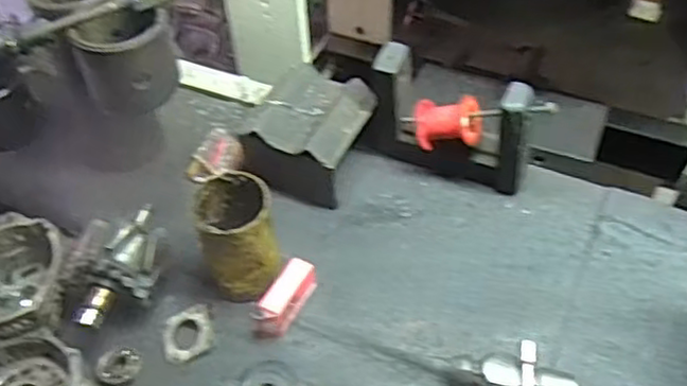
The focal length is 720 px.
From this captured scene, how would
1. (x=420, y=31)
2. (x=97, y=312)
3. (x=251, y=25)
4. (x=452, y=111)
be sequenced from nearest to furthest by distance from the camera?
(x=97, y=312) < (x=452, y=111) < (x=251, y=25) < (x=420, y=31)

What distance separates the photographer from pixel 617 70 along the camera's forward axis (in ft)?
7.544

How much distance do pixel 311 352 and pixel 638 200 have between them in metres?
0.390

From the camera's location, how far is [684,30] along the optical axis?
2.229 m

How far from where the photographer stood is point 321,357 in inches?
26.88

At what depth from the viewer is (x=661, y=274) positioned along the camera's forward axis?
73.3 cm

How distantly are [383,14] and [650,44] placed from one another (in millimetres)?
1330

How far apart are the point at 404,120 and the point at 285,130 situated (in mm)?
132

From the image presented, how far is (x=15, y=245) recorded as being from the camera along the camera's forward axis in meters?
0.754

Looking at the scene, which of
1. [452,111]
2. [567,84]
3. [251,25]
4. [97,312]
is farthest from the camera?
[567,84]

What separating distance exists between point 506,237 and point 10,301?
523 mm

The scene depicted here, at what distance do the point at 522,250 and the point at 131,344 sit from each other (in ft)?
1.330

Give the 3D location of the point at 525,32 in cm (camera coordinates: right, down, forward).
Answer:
(60.9, -53.8, 240.0)

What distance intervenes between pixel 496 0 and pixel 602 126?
1486 mm

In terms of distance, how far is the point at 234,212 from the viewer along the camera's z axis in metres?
0.706

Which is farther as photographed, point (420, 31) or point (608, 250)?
point (420, 31)

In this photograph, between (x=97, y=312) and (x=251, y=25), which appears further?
(x=251, y=25)

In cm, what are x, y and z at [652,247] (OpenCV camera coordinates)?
(32.2, 5.7, 74.6)

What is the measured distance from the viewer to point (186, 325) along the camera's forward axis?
70.1 cm

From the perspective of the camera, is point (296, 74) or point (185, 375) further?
point (296, 74)

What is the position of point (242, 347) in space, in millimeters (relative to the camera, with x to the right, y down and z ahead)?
(-98, 149, 692)

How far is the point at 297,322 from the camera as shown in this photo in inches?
27.73

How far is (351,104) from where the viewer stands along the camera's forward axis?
2.536ft
